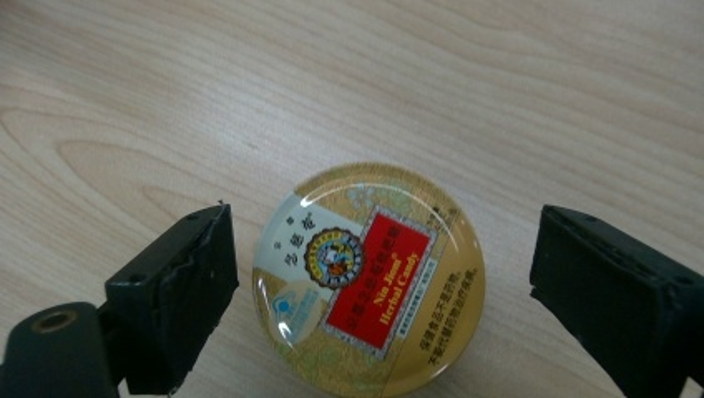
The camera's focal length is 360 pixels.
Looking at this photo, would you say the point at (520, 118) is nearer to the camera than the red label near (371, 277)? True or false?
Answer:
false
Given 110 mm, is the point at (648, 95) nearer the camera than that? True or false?
Answer:
false
Looking at this photo, what's the depth of the point at (495, 116)?
Answer:
around 148 mm
What distance separates the point at (565, 73) from the camera?
Answer:
around 153 mm
Please tell me whether the point at (420, 19) or the point at (47, 234) is farther from the camera.
Answer:
the point at (420, 19)
How much distance separates the camera from the point at (650, 198)?
Answer:
around 143 mm
